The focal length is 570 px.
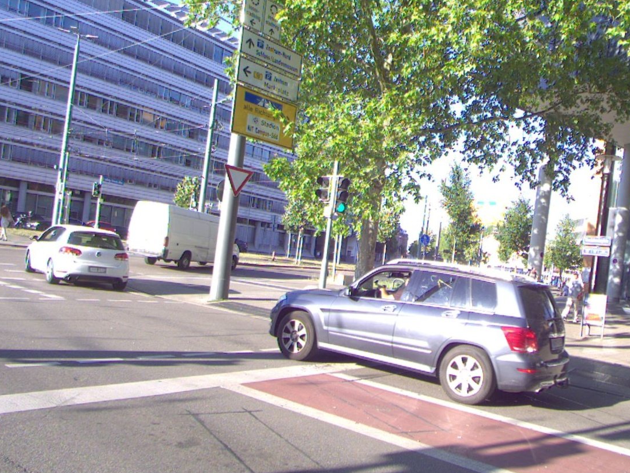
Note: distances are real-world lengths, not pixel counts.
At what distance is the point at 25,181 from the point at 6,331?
5679 cm

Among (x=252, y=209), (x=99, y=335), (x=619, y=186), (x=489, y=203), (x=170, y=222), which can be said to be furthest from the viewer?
(x=252, y=209)

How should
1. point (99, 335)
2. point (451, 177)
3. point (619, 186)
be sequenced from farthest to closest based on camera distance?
1. point (451, 177)
2. point (619, 186)
3. point (99, 335)

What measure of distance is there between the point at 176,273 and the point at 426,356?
61.1 ft

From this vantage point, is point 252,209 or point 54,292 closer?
point 54,292

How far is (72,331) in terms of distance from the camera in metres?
8.93

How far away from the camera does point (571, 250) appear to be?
49297 mm

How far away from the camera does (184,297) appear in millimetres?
15577

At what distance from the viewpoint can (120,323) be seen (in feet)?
33.6

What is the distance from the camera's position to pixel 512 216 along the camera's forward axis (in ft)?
142

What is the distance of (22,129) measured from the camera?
59.3m

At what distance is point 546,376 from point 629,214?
31.3m

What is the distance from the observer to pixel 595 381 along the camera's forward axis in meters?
8.68

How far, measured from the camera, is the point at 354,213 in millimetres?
15592

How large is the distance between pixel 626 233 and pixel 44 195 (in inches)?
2139

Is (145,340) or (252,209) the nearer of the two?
(145,340)

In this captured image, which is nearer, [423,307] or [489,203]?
[423,307]

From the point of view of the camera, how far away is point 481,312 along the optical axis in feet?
22.0

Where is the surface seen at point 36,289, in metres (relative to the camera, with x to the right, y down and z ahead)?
(-6.07, 1.17, 13.71)

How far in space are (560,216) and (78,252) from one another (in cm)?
4615

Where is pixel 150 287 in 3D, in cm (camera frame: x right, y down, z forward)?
(-462, 144, 1730)

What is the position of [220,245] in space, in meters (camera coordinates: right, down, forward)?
(-4.38, 0.44, 28.39)

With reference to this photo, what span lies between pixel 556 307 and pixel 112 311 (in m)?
8.37
